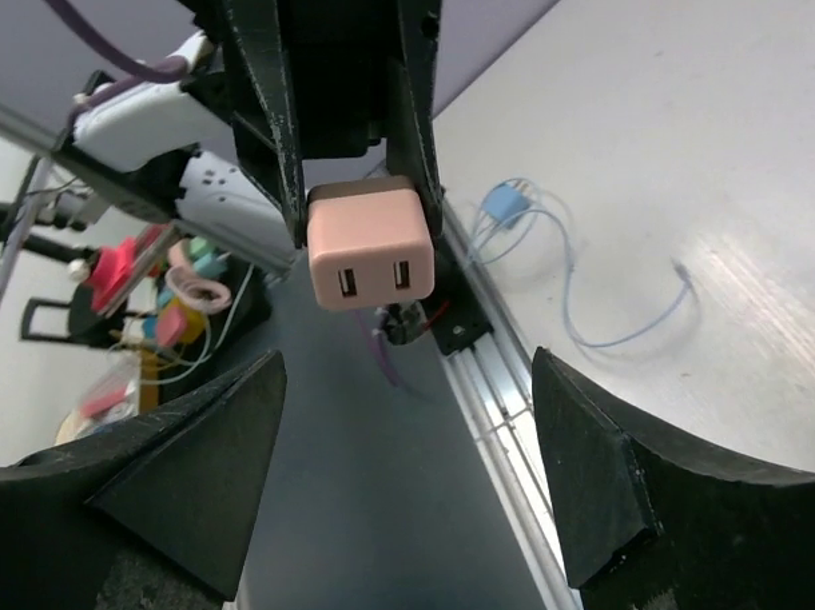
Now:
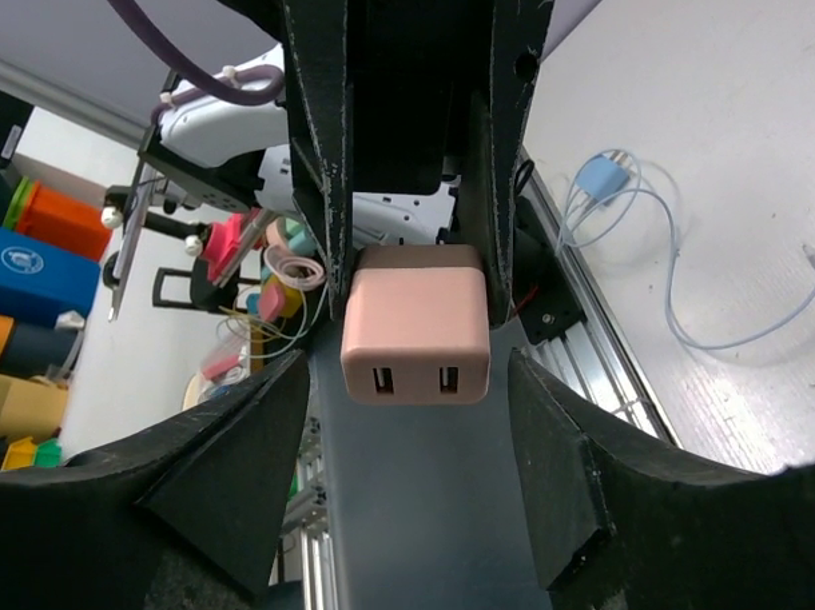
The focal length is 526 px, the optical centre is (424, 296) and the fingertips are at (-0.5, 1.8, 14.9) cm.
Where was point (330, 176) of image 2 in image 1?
[279, 126]
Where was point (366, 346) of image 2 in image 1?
[330, 251]
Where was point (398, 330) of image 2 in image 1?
[355, 237]
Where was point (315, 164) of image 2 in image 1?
[262, 122]
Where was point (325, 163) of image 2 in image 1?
[272, 115]
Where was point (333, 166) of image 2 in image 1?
[280, 117]
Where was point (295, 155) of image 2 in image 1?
[238, 126]
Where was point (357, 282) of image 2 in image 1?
[313, 209]
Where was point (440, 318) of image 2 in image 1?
[388, 225]
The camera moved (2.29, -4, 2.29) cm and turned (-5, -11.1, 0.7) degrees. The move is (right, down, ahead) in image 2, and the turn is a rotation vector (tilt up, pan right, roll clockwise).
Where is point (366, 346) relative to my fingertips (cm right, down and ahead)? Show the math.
Same point in image 1: (330, 251)
Lens distortion: small
Without the rotation = (330, 251) rotated by (5, 11.1, -0.7) degrees = (432, 206)
Parallax in y = 206 − 346 = -140 px
Pixels from centre = 206 − 296 = -90 px
Depth = (focal length × move down − pixels from centre × move ahead) / parallax = (526 × (-4) − (-90) × 2.29) / (-140) = (-2104 − (-206.1)) / (-140) = -1897.9 / (-140) = 13.6 cm
Right of the camera = (x − centre x) × depth / focal length = (366 − 424) × 13.6 / 526 = -1.5 cm
Down from the camera = (y − centre y) × depth / focal length = (346 − 296) × 13.6 / 526 = 1.3 cm
From the fingertips = (right, down, depth) − fingertips = (-1.5, 1.3, 13.6) − (-0.5, 1.8, 14.9) = (-1.0, -0.5, -1.3) cm
Would the fingertips close on that exact spot? maybe
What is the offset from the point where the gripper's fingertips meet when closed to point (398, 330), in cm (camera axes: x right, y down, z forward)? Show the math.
Same point in image 1: (355, 237)
Lens distortion: small
Without the rotation = (355, 237) rotated by (5, 11.1, -0.7) degrees = (456, 191)
Parallax in y = 191 − 330 = -139 px
Pixels from centre = 191 − 296 = -105 px
Depth = (focal length × move down − pixels from centre × move ahead) / parallax = (526 × (-4) − (-105) × 2.29) / (-139) = (-2104 − (-240.45)) / (-139) = -1863.55 / (-139) = 13.4 cm
Right of the camera = (x − centre x) × depth / focal length = (398 − 424) × 13.4 / 526 = -0.7 cm
Down from the camera = (y − centre y) × depth / focal length = (330 − 296) × 13.4 / 526 = 0.9 cm
From the fingertips = (right, down, depth) − fingertips = (-0.7, 0.9, 13.4) − (-0.5, 1.8, 14.9) = (-0.2, -0.9, -1.5) cm
Would the fingertips close on that exact spot? maybe
